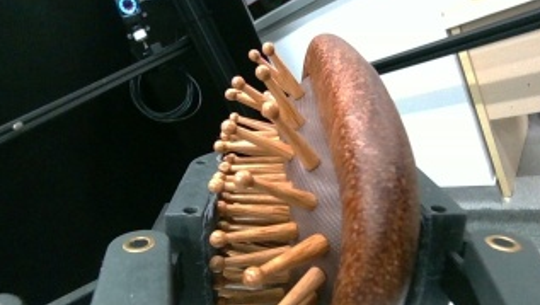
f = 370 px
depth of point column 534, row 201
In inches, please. 50.5
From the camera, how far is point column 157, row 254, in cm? 7.0
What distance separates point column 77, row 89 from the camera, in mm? 1169
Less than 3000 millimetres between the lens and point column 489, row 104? yes
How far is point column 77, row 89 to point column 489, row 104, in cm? 135.3
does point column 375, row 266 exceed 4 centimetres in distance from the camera yes
